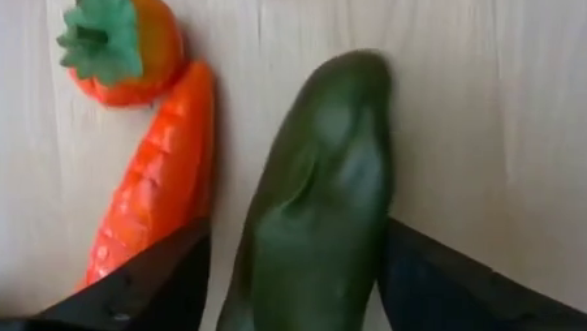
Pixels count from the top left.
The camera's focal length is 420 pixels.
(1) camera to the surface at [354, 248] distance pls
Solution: Depth: 0.097 metres.
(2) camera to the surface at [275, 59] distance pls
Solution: Depth: 0.129 metres.
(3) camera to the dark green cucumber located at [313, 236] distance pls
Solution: Depth: 0.097 metres.
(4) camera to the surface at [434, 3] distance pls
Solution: Depth: 0.123 metres.
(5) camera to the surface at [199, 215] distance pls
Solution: Depth: 0.120 metres.
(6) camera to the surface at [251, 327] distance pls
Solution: Depth: 0.099 metres.
